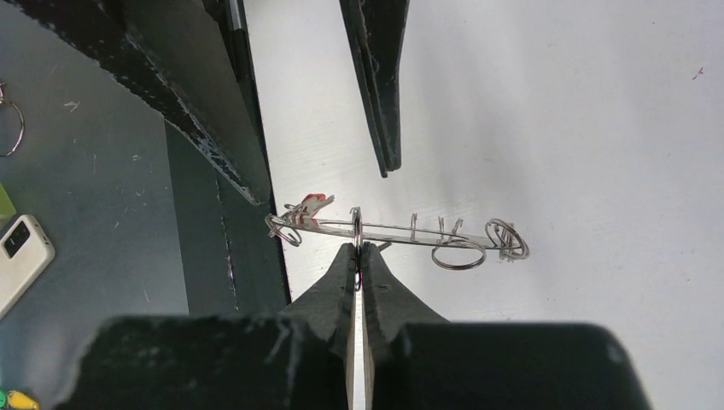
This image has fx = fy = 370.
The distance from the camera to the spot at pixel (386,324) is 2.9 inches.
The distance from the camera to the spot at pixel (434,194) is 14.3 inches.
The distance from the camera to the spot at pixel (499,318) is 13.3 inches.
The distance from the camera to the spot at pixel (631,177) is 12.5 inches.
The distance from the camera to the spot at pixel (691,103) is 12.2 inches.
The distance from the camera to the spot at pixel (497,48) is 14.0 inches.
